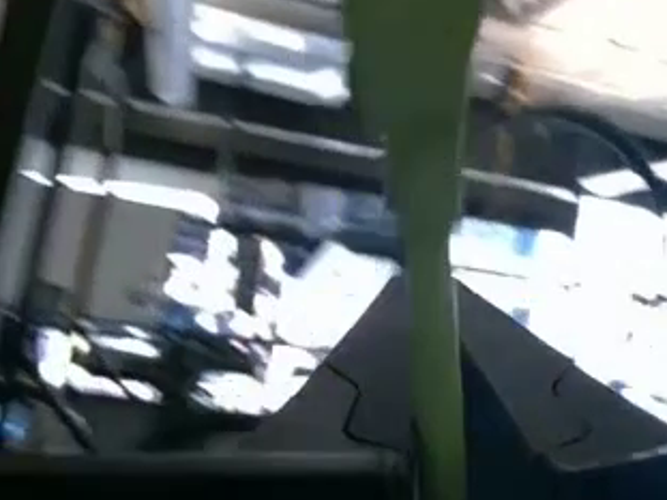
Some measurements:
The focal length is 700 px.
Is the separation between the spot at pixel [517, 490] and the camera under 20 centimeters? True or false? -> True.
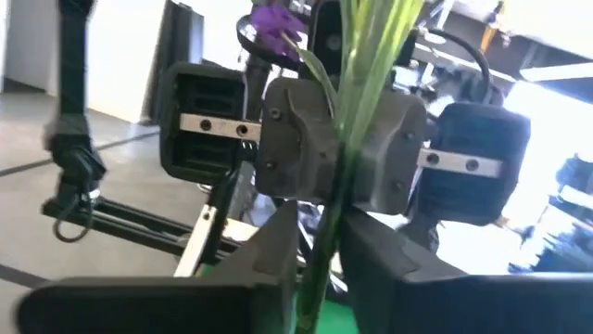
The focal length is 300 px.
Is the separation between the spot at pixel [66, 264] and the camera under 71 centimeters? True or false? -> False.
